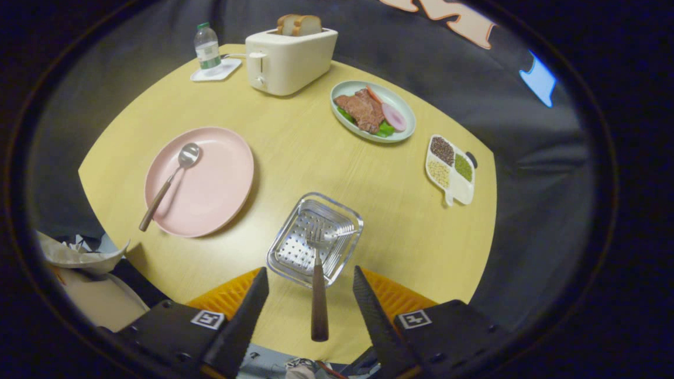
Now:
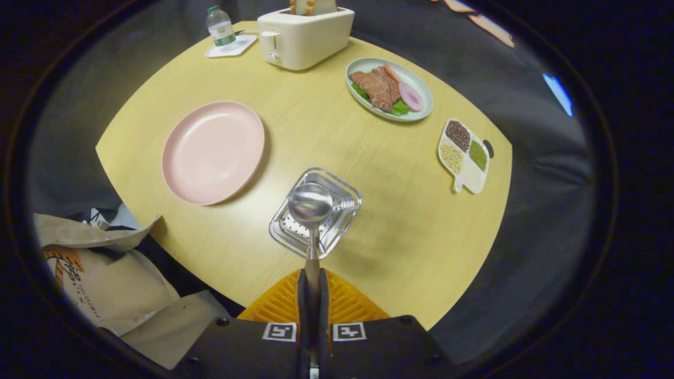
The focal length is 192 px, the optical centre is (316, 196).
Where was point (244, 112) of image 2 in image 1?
[232, 138]
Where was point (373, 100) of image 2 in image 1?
[360, 123]
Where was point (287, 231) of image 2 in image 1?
[283, 263]
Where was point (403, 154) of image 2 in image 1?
[393, 174]
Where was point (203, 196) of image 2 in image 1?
[191, 227]
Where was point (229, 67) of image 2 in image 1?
[214, 92]
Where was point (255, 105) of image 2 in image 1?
[242, 131]
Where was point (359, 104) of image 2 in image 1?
[345, 128]
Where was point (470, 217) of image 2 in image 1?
[465, 228]
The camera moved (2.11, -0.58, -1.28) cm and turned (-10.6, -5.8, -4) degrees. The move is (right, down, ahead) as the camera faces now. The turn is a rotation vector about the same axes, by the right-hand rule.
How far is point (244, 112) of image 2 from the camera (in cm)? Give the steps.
Match in image 1: (232, 138)
Lens distortion: too large to triangulate
Estimated depth ≈ 29.5 cm
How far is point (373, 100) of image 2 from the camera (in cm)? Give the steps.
Match in image 1: (360, 123)
Lens distortion: too large to triangulate
Estimated depth ≈ 29.0 cm
